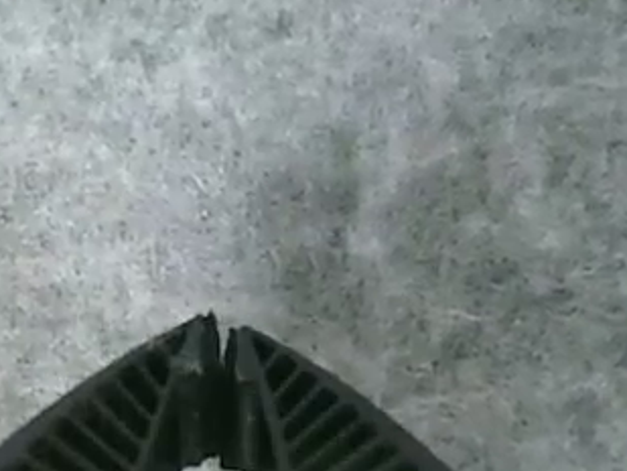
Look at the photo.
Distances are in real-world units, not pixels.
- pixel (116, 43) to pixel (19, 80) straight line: 17 mm
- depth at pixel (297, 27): 149 mm
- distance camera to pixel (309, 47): 149 mm
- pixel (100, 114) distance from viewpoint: 149 mm
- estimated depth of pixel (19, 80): 149 mm
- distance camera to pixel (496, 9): 150 mm
